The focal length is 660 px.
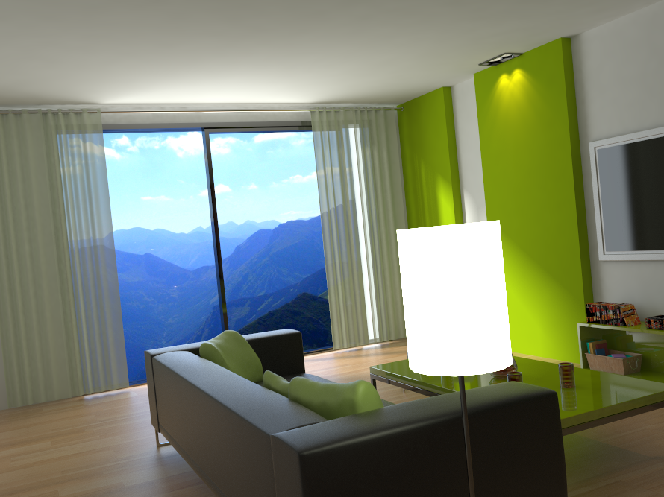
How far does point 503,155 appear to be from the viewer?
6.03 m

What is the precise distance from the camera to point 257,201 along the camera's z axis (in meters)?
13.0

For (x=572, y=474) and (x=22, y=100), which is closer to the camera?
(x=572, y=474)

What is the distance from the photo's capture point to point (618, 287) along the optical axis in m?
5.16

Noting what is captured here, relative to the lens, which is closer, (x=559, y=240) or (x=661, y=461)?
(x=661, y=461)

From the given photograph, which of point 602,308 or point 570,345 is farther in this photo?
point 570,345

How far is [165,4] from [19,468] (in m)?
2.92

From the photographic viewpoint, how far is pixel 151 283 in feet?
40.6

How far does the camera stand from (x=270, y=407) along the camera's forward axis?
8.04 ft

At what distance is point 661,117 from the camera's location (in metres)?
4.69

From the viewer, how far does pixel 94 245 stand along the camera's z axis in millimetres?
5973

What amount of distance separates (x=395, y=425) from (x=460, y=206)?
16.2 ft

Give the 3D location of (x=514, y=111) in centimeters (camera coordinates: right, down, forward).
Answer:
(160, -121, 585)

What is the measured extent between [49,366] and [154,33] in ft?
10.4

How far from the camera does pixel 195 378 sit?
318 centimetres

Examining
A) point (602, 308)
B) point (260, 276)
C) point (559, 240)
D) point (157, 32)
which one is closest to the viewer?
point (157, 32)

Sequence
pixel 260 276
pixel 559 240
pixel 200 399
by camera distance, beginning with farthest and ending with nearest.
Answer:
pixel 260 276 > pixel 559 240 > pixel 200 399

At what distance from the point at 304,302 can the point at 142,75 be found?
327 inches

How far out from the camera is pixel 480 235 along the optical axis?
1.74 meters

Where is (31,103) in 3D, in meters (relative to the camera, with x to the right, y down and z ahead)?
(-2.62, -1.26, 5.72)

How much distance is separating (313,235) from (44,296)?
7609mm

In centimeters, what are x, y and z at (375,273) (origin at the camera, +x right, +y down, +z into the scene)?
(47, 28, 722)

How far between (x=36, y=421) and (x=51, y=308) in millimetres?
1049
